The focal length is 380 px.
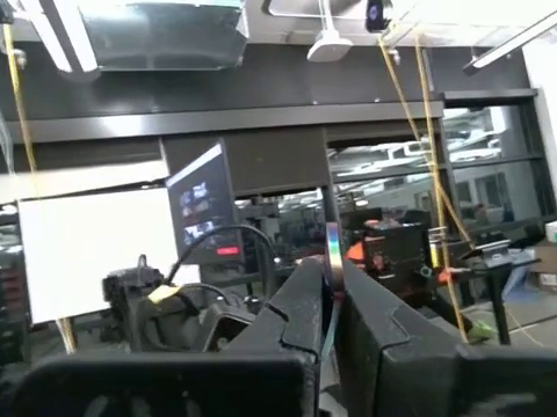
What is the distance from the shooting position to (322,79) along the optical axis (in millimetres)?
3729

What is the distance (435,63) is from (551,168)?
1983 mm

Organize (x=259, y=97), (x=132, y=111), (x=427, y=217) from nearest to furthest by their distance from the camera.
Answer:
(x=427, y=217) → (x=132, y=111) → (x=259, y=97)

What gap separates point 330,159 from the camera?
3788mm

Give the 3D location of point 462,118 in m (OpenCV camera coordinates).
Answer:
(2.216, -1.083, 4.434)

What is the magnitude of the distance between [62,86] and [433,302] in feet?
11.329

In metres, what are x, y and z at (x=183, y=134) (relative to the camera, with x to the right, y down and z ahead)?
(-0.803, -0.630, 3.235)

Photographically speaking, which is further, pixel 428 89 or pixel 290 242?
pixel 428 89

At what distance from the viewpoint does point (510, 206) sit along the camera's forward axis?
14.654ft

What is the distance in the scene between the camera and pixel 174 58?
110.61 inches

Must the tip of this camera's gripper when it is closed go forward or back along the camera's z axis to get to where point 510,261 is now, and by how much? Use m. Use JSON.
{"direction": "forward", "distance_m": 2.352}

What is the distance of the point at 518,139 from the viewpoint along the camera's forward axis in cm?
463.7

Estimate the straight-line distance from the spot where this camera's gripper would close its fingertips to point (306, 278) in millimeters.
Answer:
23

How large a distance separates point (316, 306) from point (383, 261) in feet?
7.132

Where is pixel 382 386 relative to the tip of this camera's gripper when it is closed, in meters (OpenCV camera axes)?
(0.002, 0.010, -0.050)

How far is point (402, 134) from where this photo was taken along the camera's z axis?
402.9 cm

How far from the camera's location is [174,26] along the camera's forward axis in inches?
97.07

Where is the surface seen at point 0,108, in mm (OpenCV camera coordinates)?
(-2073, -750, 2847)

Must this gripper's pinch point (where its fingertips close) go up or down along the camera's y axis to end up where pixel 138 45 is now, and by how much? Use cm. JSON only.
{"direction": "up", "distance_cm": 114.0}

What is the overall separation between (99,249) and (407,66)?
356.9 cm

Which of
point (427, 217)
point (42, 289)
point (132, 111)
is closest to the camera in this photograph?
point (427, 217)

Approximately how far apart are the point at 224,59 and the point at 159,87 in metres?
0.652

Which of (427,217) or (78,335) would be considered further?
(78,335)

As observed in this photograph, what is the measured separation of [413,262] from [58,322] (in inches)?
93.55

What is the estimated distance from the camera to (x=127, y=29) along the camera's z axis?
2.415m

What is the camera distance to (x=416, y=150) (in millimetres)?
4084

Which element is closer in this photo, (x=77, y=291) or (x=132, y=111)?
(x=77, y=291)
